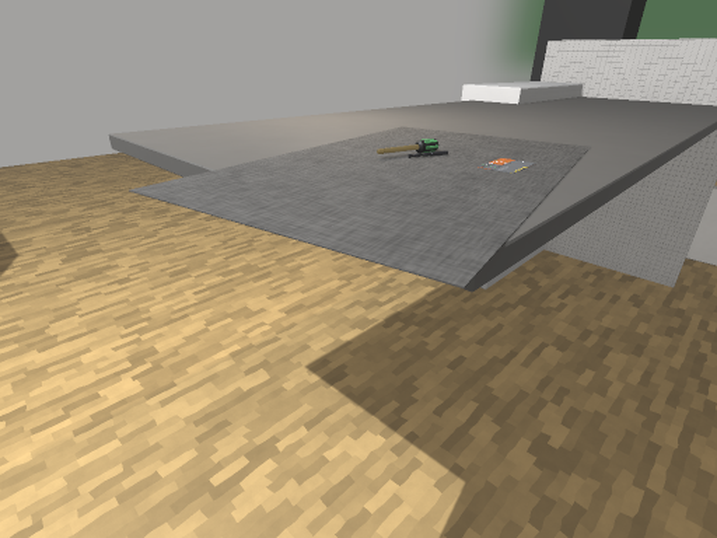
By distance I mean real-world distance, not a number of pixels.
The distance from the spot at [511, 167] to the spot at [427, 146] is 14.2 centimeters.
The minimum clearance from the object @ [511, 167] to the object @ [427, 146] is 9.6 centimeters.
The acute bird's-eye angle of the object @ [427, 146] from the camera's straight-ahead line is 55°.
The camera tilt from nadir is 64°.
